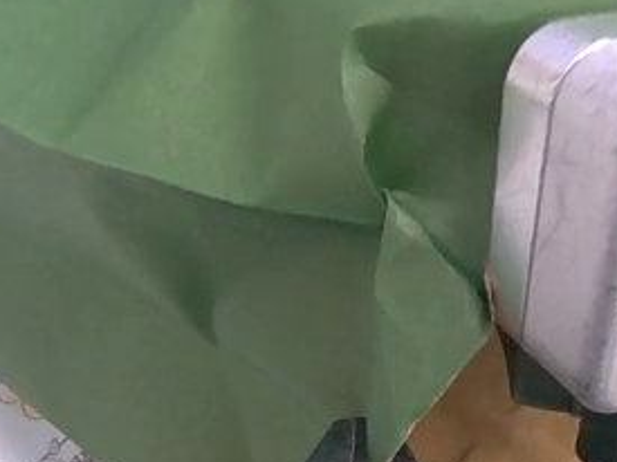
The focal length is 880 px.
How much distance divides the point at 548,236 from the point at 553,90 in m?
0.016

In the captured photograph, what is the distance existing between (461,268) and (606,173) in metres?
0.026

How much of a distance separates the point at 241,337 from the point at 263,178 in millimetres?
31

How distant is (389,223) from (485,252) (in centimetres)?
1.3

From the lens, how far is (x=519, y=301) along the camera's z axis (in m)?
0.107

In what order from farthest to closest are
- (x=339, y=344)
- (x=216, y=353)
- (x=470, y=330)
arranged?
(x=216, y=353), (x=339, y=344), (x=470, y=330)

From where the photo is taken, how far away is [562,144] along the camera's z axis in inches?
3.75

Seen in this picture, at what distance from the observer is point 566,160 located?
9.5cm

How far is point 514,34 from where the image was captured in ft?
0.375

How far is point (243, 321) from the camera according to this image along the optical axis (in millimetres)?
143

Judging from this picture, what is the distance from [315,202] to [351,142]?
0.011 metres

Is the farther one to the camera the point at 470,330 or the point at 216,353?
the point at 216,353

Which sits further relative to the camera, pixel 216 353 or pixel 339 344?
pixel 216 353

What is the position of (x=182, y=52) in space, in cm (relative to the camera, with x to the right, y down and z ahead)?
(-1.8, -2.5, 13.2)

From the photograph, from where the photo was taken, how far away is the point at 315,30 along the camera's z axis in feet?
0.390

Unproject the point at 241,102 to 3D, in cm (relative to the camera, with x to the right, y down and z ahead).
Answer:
(-0.9, -1.8, 12.8)

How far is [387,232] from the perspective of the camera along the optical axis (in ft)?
0.377

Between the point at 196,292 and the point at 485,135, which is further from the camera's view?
the point at 196,292

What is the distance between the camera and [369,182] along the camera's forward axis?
0.115 metres

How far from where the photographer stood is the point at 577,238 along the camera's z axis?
0.315 feet

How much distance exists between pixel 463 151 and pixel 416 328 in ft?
0.080

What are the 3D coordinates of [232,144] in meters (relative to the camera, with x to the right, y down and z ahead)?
(-0.011, -0.012, 0.129)

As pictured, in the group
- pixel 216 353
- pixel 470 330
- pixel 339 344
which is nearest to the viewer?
pixel 470 330
